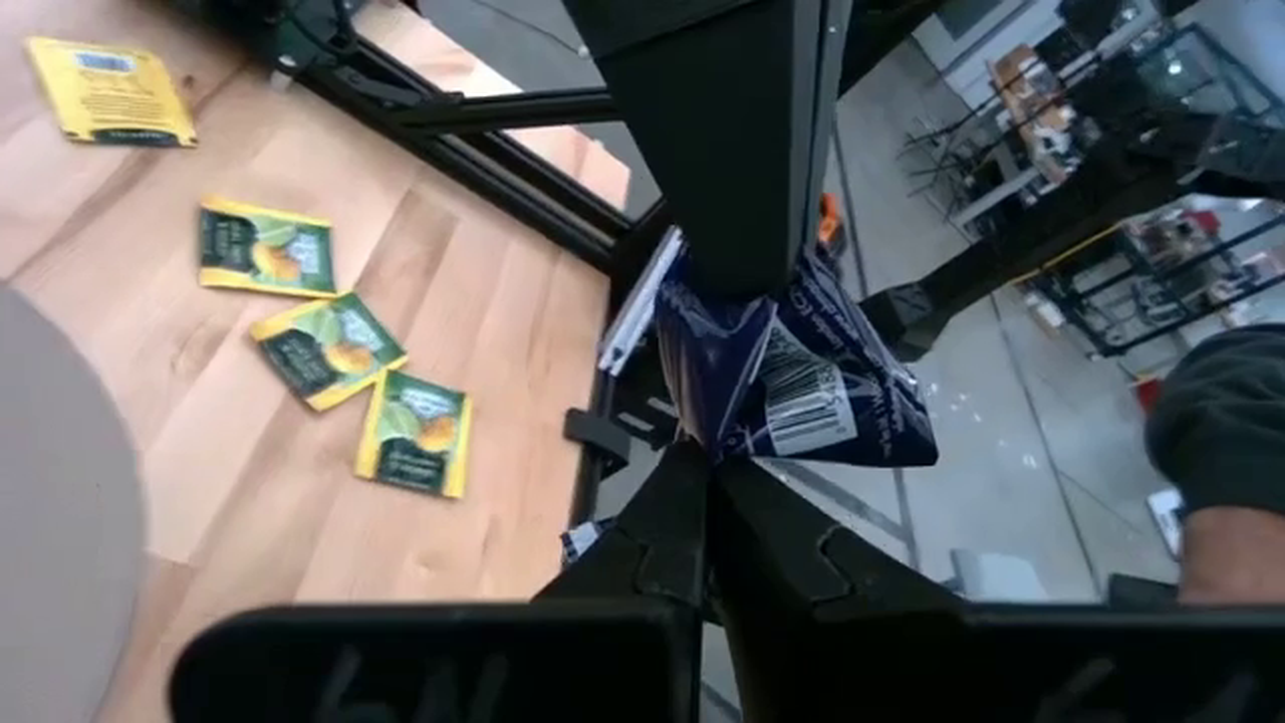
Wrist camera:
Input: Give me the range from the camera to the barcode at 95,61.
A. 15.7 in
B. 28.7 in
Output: A
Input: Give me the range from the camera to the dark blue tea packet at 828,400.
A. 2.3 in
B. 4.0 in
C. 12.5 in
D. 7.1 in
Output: B
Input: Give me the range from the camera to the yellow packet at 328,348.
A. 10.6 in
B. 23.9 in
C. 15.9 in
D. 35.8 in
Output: C
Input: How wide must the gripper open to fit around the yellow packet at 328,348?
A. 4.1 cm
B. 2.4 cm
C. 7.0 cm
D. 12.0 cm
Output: C
